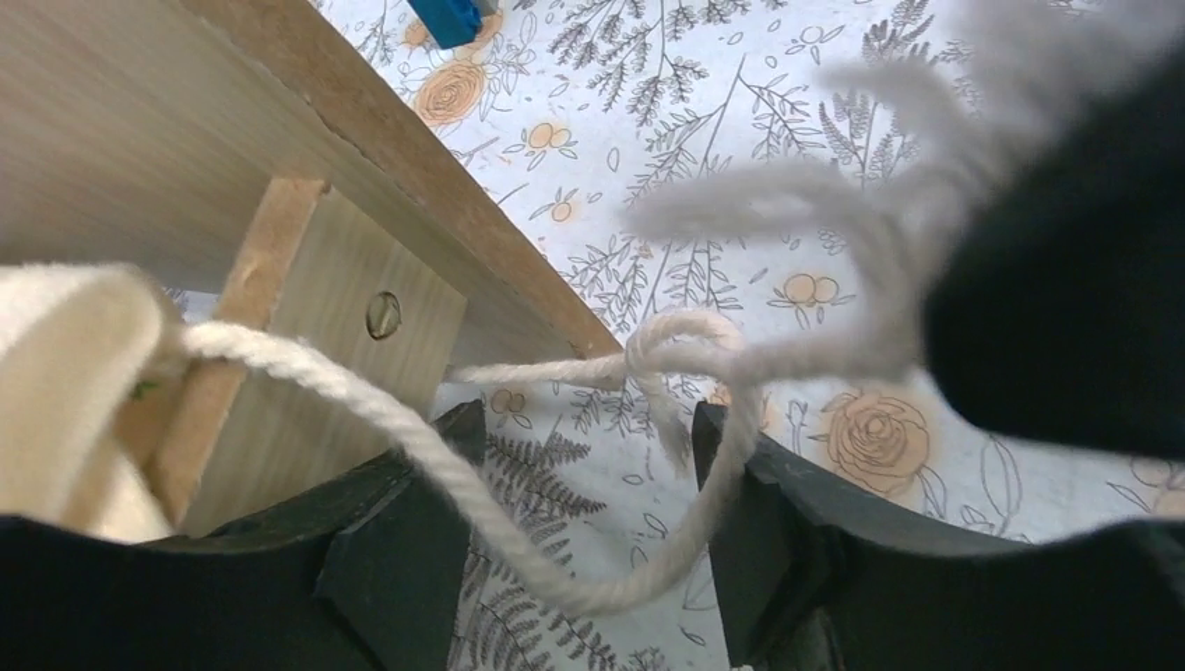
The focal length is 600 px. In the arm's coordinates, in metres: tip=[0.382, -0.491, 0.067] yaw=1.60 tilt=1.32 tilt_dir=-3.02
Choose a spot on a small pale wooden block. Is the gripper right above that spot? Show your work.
Small pale wooden block: at (260, 439)
Spot straight below the gripper: (641, 462)
Error right in the image ~ -0.031 m
Error up in the image ~ -0.020 m (measured in the arm's xy plane; from this camera angle, the point appears above the landing spot)
Image right, in the arm's axes = (cos(yaw), sin(yaw)) = (cos(1.60), sin(1.60)) = (-0.029, 1.000)
Image up, in the arm's axes = (-sin(yaw), cos(yaw)) = (-1.000, -0.029)
Move = error right * image right + error up * image up = -0.031 * (-0.029, 1.000) + (-0.020) * (-1.000, -0.029) = (0.021, -0.030) m
Goal = tip + move = (0.382, -0.491) + (0.021, -0.030) = (0.403, -0.521) m
Length of the move = sqrt(0.021**2 + (-0.030)**2) = 0.037 m
Lined up (within 0.02 m)? 0.037 >= 0.02, so no
